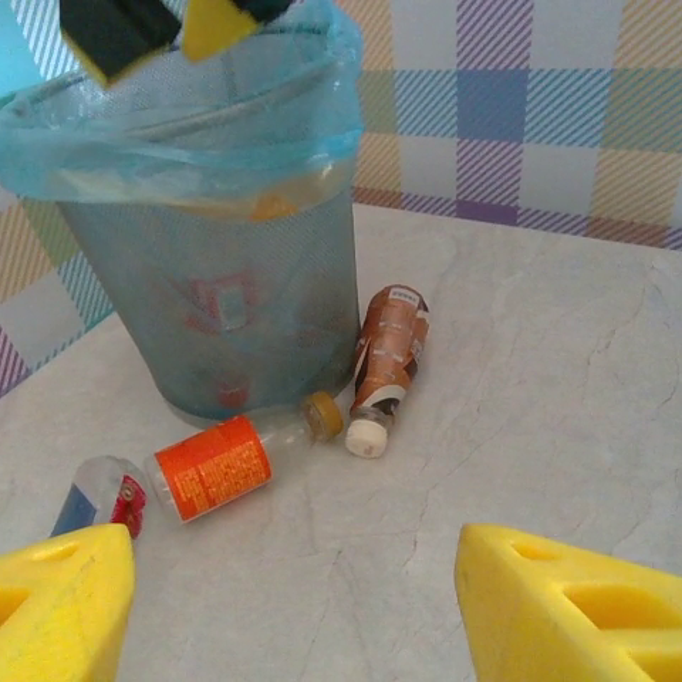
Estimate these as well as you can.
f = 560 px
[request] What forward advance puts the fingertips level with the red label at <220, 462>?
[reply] 26 centimeters
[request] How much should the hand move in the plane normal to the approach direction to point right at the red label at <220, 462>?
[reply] left by 5 centimeters; down by 19 centimeters
